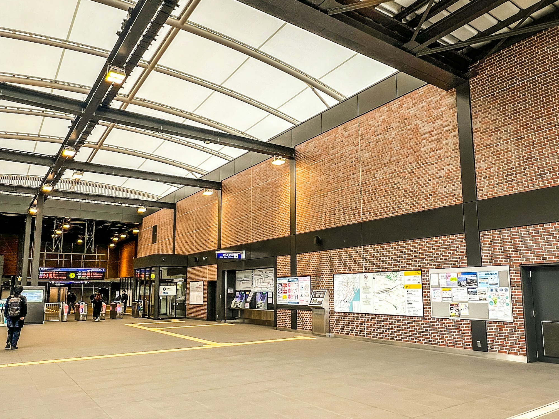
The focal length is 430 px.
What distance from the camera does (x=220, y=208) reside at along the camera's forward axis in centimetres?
2075

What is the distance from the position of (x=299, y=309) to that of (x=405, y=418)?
33.2ft

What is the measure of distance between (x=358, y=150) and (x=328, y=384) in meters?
8.05

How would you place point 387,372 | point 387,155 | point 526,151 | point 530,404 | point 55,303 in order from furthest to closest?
point 55,303 → point 387,155 → point 526,151 → point 387,372 → point 530,404

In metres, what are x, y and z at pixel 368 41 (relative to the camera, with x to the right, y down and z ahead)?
(1.74, -3.18, 8.32)

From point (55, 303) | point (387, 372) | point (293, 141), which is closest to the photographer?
point (387, 372)

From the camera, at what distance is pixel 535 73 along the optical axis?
28.8 ft

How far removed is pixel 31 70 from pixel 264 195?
28.9ft

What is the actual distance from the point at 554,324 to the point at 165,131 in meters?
11.8

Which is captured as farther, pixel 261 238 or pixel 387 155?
pixel 261 238

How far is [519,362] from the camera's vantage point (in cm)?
822

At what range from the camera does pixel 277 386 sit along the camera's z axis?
6.39m

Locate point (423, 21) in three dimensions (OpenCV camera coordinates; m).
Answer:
(2.65, -3.41, 7.93)

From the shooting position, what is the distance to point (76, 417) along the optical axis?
498 centimetres

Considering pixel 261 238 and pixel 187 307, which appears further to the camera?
pixel 187 307

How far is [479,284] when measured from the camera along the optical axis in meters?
9.19

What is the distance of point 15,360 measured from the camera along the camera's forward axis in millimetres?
9513

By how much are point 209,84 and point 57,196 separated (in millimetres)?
14929

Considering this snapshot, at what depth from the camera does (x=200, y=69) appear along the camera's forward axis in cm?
1179

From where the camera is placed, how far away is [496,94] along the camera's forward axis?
9.39m

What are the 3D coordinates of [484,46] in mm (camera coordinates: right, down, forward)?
(4671, -3651, 9703)

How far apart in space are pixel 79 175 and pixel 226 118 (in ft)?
35.7

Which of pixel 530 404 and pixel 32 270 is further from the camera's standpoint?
pixel 32 270
